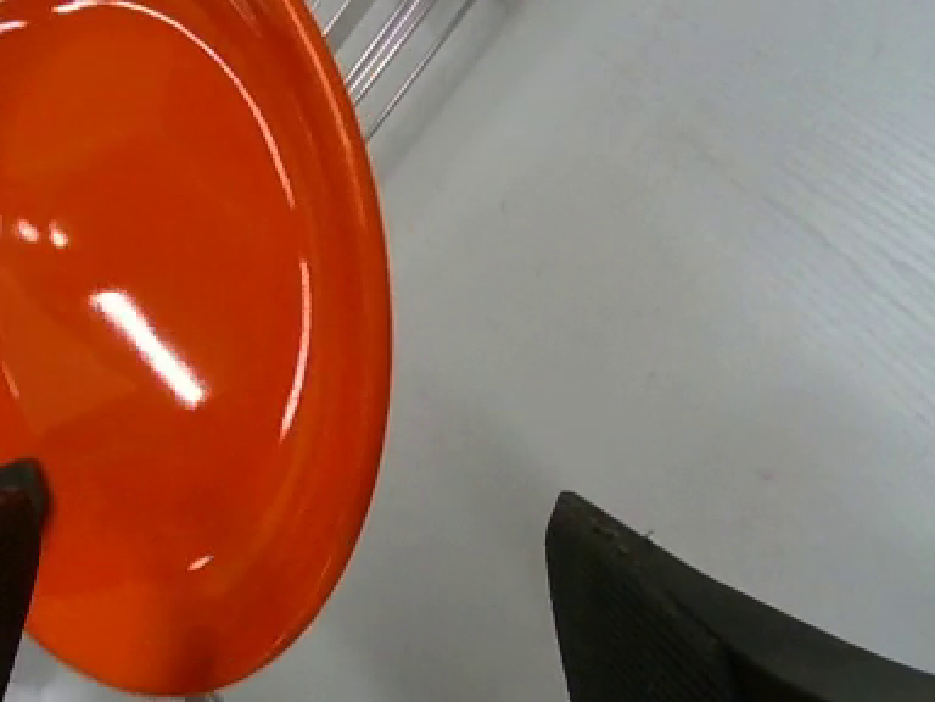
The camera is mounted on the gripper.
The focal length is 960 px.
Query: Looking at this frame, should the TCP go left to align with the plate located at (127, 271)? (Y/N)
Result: Y.
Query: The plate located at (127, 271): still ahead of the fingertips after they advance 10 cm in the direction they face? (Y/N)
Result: N.
